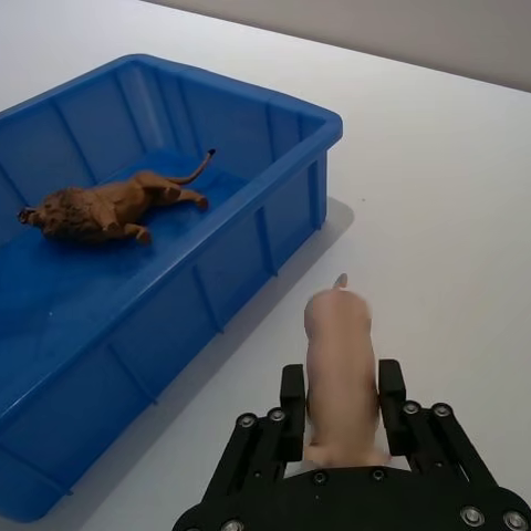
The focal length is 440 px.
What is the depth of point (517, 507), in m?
0.100
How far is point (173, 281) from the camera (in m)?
0.173
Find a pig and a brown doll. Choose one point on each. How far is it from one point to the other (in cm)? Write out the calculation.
Pig: pixel (340, 342), depth: about 17.3 cm
Brown doll: pixel (105, 208), depth: about 25.7 cm
Difference across the image: about 15.1 cm
Depth difference = 25.7 - 17.3 = 8.4 cm
Straight-line distance = sqrt(difference across the image^2 + depth difference^2) = sqrt(15.1^2 + 8.4^2) = 17.3 cm
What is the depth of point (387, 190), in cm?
31.4
